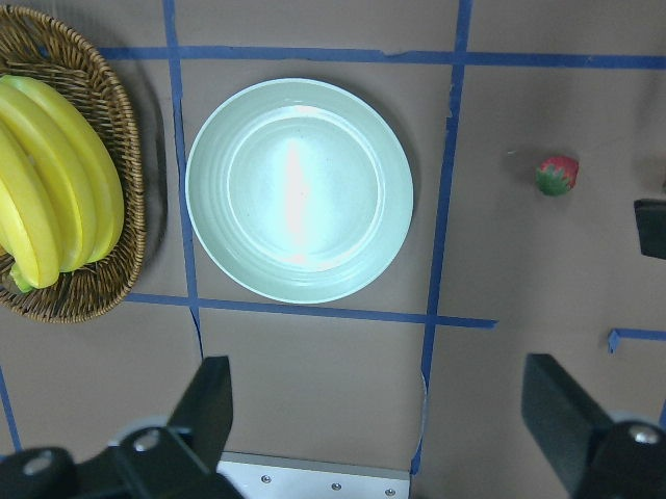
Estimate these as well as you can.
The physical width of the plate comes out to 197 mm.
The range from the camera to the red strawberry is 385 mm.
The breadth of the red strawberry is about 31 mm.
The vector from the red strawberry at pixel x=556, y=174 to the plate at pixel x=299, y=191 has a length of 214 mm.
